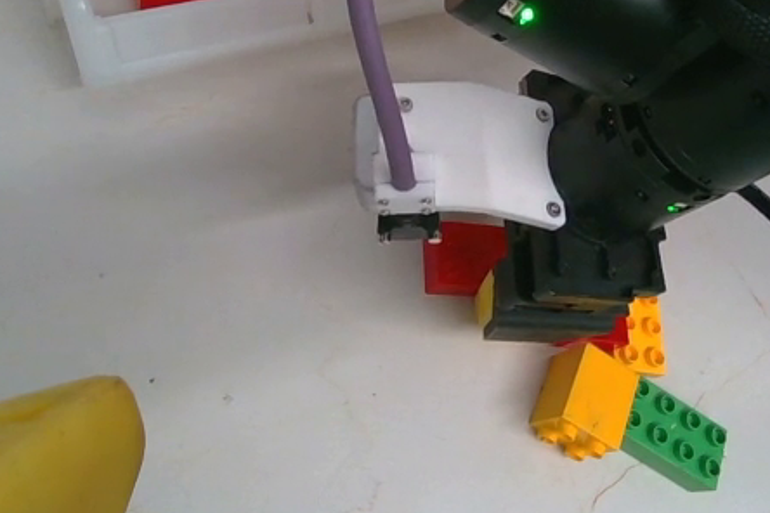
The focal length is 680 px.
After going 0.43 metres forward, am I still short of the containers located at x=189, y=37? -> No.
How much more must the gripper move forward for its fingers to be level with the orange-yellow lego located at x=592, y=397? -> About 0.162 metres.
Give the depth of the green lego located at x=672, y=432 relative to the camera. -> About 0.330 metres.
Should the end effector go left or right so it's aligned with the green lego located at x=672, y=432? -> Right.
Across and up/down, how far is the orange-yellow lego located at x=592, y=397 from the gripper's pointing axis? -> 0.054 metres right / 0.160 metres down.
